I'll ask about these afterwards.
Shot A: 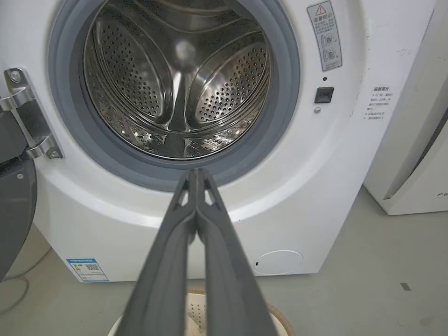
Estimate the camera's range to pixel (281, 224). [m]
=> About 0.455 m.
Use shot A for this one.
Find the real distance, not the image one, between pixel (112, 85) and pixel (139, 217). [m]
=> About 0.258 m.
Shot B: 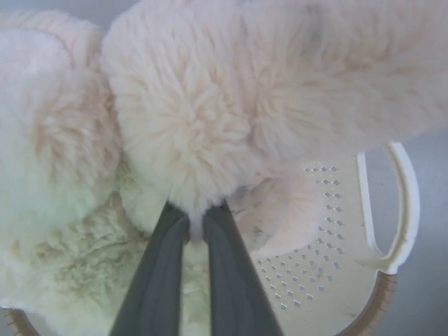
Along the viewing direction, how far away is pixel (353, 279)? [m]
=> About 0.203 m.
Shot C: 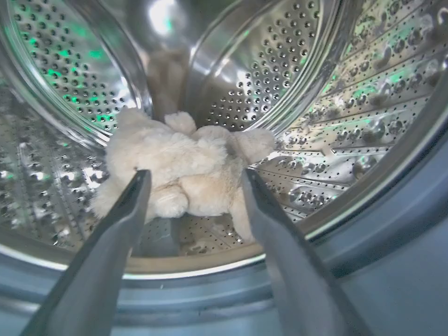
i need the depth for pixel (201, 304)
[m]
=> About 0.151 m.
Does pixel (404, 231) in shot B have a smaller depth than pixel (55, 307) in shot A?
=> Yes.
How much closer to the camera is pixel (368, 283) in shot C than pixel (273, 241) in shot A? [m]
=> 0.371 m.
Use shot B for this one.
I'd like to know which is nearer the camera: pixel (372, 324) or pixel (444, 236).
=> Pixel (372, 324).
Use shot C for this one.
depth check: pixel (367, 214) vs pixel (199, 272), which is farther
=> Pixel (199, 272).
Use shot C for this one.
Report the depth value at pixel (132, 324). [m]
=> About 0.142 m.
